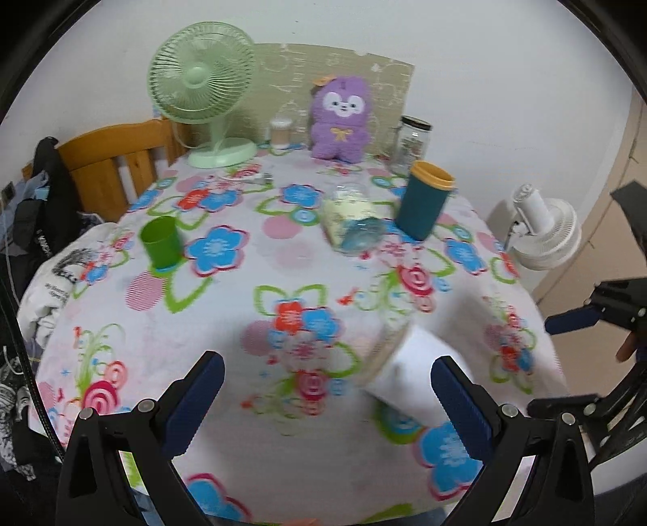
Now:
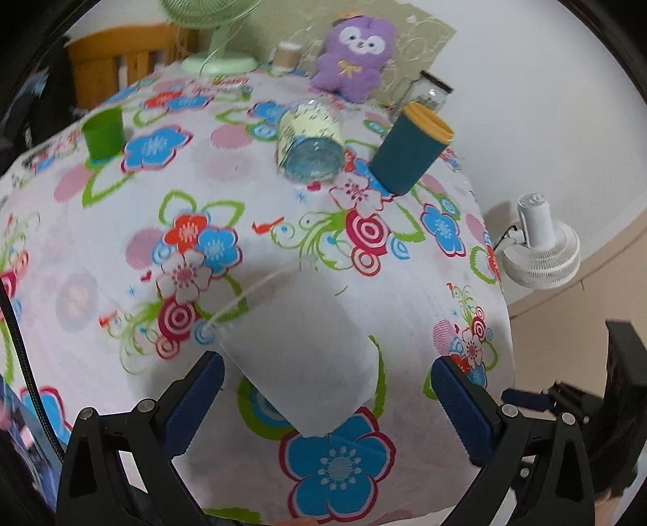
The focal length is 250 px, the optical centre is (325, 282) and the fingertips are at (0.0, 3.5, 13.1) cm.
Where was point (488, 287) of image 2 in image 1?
[511, 287]
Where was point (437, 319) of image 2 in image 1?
[484, 326]
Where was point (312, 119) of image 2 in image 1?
[352, 203]
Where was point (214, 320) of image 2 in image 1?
[341, 376]
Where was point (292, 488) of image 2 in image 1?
[428, 475]
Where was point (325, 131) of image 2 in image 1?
[368, 212]
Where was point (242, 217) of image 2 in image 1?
[327, 295]
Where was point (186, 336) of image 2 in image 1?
[325, 394]
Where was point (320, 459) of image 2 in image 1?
[440, 447]
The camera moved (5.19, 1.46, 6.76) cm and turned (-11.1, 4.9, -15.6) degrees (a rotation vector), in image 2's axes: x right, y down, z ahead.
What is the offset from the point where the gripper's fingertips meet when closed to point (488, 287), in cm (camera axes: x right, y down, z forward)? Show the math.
Same point in image 1: (511, 287)
Lens distortion: too large to triangulate
Depth ≈ 28.1 cm
Right of the camera ≈ 21.6 cm
Down from the camera ≈ 0.6 cm
Offset = (right, down, depth) − fingertips = (21.6, 0.6, 28.1) − (0.0, 3.5, 13.1) = (21.6, -2.9, 15.0) cm
Would the fingertips close on that exact spot? no
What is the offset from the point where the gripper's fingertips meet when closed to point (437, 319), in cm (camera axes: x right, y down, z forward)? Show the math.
Same point in image 1: (484, 326)
Lens distortion: too large to triangulate
Depth ≈ 22.1 cm
Right of the camera ≈ 10.7 cm
Down from the camera ≈ 3.5 cm
Offset = (right, down, depth) − fingertips = (10.7, 3.5, 22.1) − (0.0, 3.5, 13.1) = (10.7, 0.0, 9.0) cm
Would the fingertips close on that exact spot? no
